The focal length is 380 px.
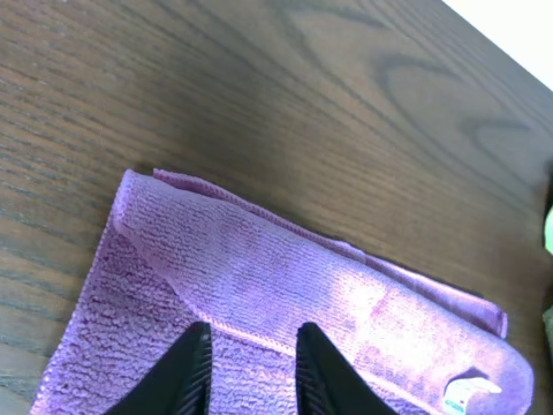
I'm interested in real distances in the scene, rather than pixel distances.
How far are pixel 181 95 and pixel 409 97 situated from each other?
0.18 m

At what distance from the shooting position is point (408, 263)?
0.27 metres

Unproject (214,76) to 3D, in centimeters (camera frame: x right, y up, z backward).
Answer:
(-3.4, 7.3, -20.6)

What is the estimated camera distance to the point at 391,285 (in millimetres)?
222

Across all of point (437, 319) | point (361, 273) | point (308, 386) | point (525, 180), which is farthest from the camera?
point (525, 180)

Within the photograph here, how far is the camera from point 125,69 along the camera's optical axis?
0.18m

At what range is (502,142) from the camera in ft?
1.16

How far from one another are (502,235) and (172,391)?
1.142 ft

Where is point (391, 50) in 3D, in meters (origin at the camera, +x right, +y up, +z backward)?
(0.086, 0.119, -0.288)

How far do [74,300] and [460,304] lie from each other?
10.04 inches

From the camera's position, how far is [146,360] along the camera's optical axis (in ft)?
0.52

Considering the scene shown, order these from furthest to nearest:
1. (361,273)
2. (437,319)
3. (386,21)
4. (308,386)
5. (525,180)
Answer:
(525,180)
(386,21)
(437,319)
(361,273)
(308,386)

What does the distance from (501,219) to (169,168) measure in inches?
11.55

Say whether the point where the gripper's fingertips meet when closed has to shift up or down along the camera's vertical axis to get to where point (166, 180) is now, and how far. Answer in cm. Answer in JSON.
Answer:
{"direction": "up", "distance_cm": 4.6}

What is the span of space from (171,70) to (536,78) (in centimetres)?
39.4

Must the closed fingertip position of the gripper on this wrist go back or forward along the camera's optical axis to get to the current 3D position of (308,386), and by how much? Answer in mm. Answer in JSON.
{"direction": "back", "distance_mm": 17}

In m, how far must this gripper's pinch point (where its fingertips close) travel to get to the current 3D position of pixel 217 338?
0.08

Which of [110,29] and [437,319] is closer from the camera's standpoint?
[110,29]

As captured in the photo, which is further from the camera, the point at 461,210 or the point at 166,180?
the point at 461,210

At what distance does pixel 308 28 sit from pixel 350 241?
142 mm

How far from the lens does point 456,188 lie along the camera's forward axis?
0.31 meters

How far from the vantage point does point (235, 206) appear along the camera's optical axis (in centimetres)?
17.9

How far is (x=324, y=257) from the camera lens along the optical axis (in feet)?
0.65

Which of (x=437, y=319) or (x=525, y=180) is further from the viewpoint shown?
(x=525, y=180)

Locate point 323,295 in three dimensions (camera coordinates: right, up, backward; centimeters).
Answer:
(2.4, -4.6, -19.6)

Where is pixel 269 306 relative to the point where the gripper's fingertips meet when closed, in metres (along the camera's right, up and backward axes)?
(0.004, -0.014, -0.086)

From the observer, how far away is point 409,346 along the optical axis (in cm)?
22.7
